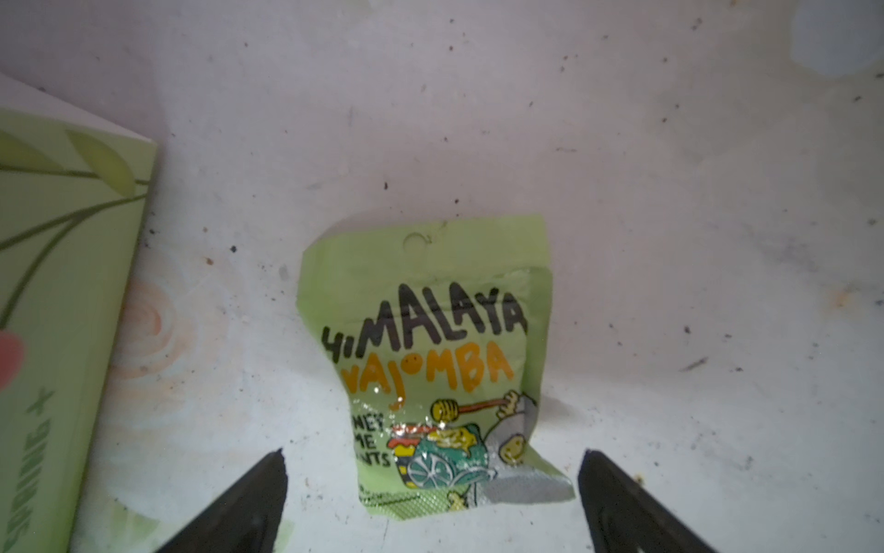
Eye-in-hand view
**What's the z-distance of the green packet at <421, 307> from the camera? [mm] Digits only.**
99

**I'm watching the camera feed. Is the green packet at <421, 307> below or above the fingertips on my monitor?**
above

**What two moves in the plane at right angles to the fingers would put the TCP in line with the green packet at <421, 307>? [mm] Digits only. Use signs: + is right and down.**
-3, -39

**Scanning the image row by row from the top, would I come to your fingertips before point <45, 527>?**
yes

